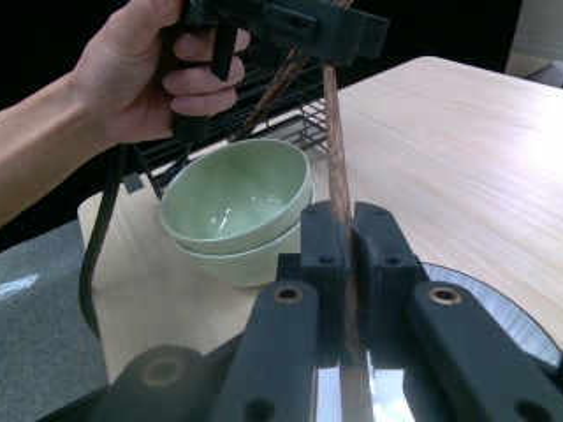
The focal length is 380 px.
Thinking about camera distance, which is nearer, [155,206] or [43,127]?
[43,127]

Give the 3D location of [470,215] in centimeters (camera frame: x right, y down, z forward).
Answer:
(17.3, 0.4, 33.6)

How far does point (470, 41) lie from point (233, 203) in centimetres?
133.6

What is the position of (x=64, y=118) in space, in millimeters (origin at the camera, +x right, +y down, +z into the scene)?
(-135, -58, 247)

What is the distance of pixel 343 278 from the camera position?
0.079 meters

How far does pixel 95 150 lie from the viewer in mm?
270

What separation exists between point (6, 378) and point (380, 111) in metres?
1.256

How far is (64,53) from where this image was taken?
40.64 inches

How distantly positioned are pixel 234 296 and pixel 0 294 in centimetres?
146.6

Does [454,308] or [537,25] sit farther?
[537,25]

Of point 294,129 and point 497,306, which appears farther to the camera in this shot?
point 294,129

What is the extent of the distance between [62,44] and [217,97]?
3.277 ft

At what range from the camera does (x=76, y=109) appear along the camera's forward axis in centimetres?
24.6

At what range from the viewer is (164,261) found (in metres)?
0.380

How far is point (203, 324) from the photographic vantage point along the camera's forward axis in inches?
12.22

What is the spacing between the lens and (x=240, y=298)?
0.323 meters

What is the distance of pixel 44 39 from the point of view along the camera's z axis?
3.274 feet

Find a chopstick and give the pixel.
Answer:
[336,148]
